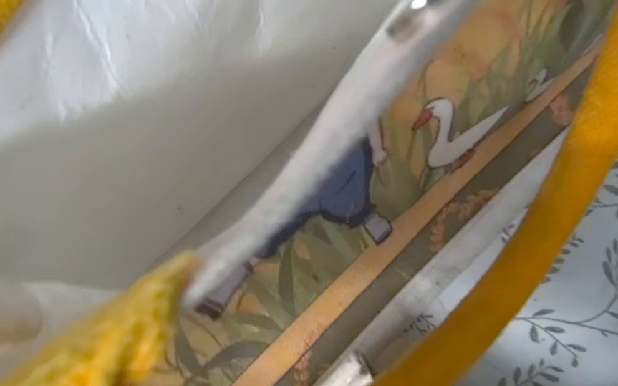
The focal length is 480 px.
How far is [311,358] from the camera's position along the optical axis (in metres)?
0.24

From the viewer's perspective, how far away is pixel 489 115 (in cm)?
23.3

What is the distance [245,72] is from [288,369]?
132mm

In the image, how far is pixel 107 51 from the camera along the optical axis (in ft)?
0.47

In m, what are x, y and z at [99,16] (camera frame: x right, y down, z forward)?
(-0.062, -0.048, 0.136)

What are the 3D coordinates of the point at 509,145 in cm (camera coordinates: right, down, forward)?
(10.1, -2.3, 26.6)

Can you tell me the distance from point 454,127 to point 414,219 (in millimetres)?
51

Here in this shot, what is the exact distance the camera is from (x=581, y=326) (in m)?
0.24

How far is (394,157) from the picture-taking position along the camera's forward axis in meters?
0.20

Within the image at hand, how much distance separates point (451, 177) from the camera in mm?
248

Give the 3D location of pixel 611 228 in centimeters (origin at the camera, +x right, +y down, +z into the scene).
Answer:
(14.3, 1.6, 25.3)

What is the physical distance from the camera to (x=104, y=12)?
0.14m

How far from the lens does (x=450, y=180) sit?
250 millimetres

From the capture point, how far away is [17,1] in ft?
0.38
